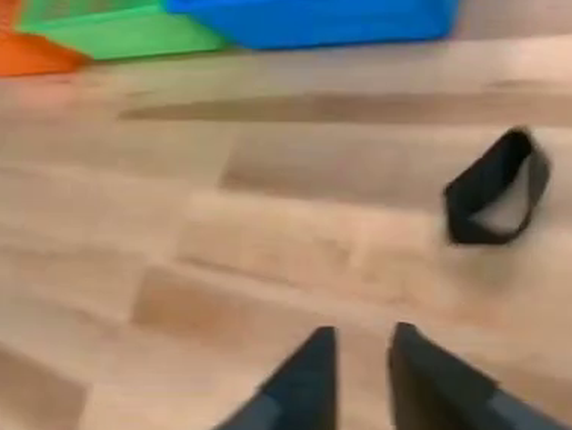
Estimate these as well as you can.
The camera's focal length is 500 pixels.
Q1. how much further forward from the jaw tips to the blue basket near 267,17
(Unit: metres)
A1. About 0.175 metres along the axis.

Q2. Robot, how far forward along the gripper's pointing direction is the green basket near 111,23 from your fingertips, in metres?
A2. The green basket near 111,23 is 0.223 metres ahead.

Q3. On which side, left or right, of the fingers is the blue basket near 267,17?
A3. Left, no doubt.

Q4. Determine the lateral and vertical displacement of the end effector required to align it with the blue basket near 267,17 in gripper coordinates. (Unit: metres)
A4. You'd move 0.038 metres to the left and 0.084 metres up.

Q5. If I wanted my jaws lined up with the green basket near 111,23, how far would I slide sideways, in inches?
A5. Just about 5.3 inches to the left.

